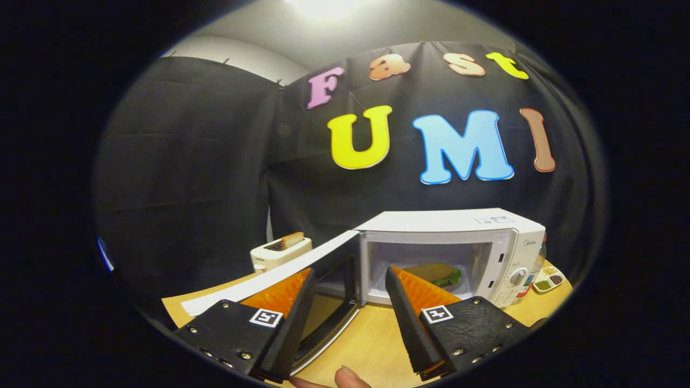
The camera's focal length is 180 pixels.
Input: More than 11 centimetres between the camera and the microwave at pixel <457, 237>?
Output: yep
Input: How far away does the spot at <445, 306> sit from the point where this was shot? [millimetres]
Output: 68 millimetres
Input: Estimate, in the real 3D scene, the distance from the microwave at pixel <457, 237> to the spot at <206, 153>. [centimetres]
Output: 107.7 centimetres
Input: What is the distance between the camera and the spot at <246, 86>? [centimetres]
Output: 78.2 centimetres
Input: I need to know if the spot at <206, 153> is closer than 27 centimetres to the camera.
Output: nope
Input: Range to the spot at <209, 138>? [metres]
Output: 0.667 metres
